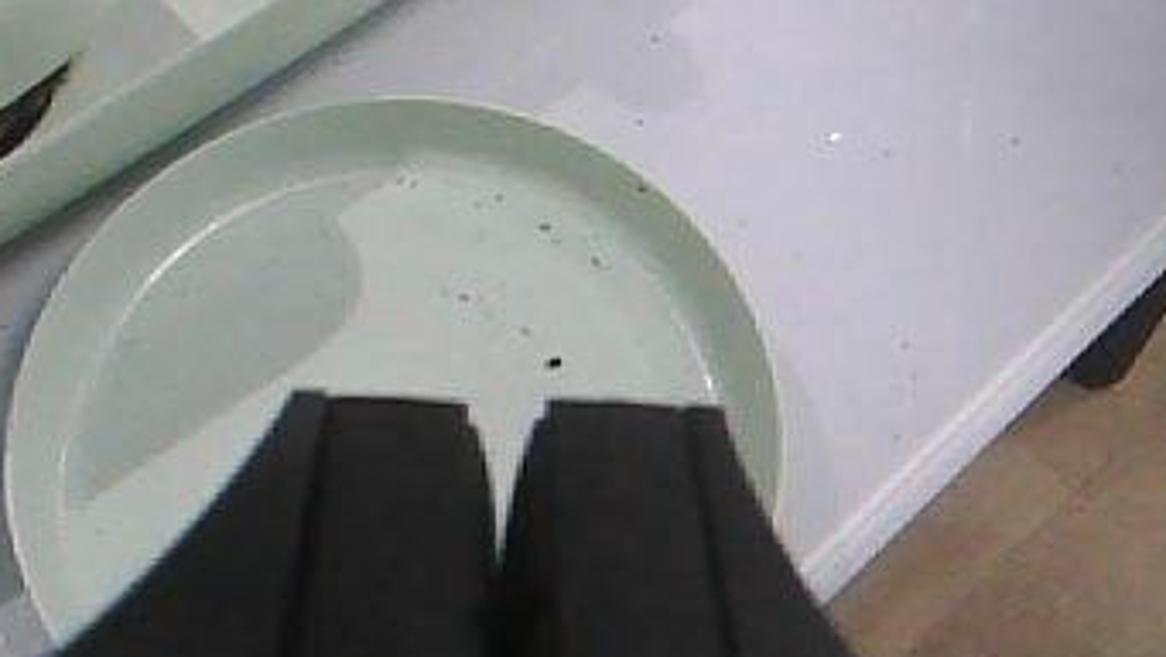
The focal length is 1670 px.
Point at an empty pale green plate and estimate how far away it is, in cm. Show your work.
Pixel: (374, 285)
Edge pixels: (8, 412), (720, 258)
Apparent span = sqrt((720 - 8)^2 + (412 - 258)^2) = 728 px
Physical span ≈ 18.1 cm
Distance = focal length * physical span / apparent span = 1670 * 18.1 / 728 = 41.5 cm
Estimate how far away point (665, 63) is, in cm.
49.2
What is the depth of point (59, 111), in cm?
40.1
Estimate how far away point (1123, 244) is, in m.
0.47
